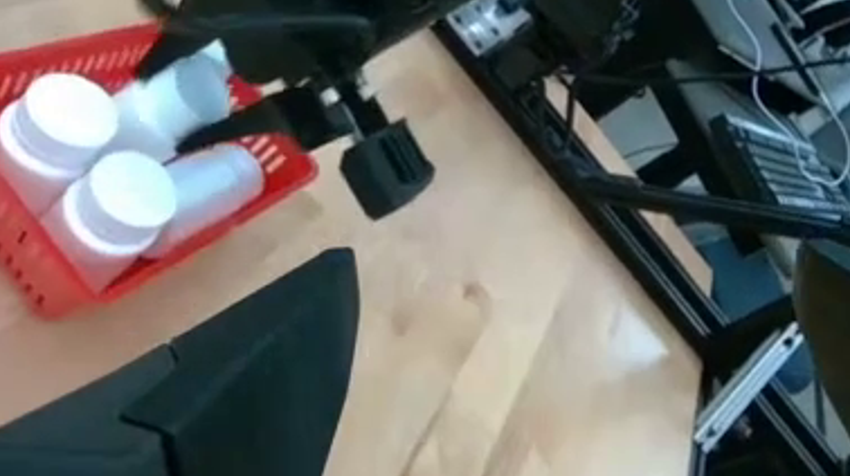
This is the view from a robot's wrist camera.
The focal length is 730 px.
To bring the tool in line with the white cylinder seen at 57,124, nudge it left.
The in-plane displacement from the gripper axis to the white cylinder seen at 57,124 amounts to 7.4 in to the left and 1.5 in down.
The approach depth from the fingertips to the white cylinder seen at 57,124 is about 6.9 in.
